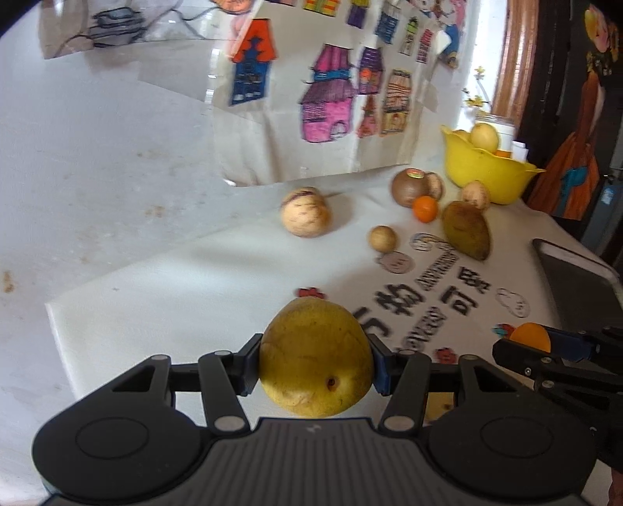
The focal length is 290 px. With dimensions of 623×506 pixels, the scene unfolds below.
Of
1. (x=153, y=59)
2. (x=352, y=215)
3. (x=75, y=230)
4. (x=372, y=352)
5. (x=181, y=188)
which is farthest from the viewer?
(x=352, y=215)

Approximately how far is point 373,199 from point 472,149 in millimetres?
213

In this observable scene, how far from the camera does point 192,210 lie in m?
0.237

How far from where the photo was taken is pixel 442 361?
0.178 metres

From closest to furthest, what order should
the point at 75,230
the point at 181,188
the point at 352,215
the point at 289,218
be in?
the point at 75,230, the point at 181,188, the point at 289,218, the point at 352,215

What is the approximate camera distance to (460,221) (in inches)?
10.94

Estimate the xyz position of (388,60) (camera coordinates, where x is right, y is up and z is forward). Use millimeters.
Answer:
(95, 268, 292)

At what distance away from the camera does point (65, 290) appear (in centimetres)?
16.9

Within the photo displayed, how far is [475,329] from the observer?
0.673ft

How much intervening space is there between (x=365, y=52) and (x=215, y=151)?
0.209 metres

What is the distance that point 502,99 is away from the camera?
45.0 cm

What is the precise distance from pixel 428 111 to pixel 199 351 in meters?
0.516

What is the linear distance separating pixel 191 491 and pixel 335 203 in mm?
333

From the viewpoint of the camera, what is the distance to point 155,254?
220 millimetres

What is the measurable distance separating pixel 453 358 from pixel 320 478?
170 millimetres

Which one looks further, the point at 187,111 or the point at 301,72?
the point at 301,72

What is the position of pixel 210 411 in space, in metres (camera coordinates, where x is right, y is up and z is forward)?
(-0.026, -0.036, 0.063)

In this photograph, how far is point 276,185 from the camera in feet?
0.946

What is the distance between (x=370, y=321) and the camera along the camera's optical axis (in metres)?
0.201

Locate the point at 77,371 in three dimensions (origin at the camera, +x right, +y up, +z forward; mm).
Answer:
(-148, -64, 127)

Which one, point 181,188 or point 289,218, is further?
point 289,218

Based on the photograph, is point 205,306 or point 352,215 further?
point 352,215

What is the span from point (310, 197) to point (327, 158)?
0.273 ft
